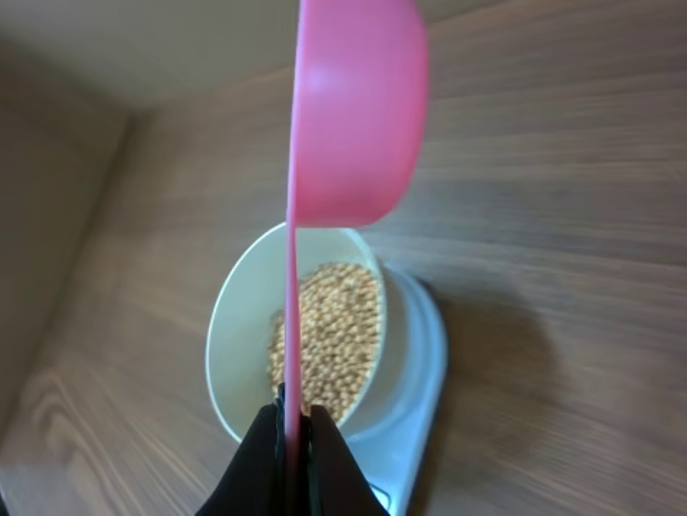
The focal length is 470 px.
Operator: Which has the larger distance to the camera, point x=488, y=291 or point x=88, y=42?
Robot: point x=88, y=42
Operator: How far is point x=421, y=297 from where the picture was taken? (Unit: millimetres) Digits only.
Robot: 355
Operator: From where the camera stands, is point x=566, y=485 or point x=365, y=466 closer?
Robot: point x=566, y=485
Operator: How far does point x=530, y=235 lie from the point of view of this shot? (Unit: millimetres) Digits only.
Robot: 346
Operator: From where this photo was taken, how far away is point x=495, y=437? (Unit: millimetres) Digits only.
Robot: 314
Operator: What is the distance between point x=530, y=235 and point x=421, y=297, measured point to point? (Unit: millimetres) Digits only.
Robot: 88
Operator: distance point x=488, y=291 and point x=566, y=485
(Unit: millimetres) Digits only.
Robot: 129
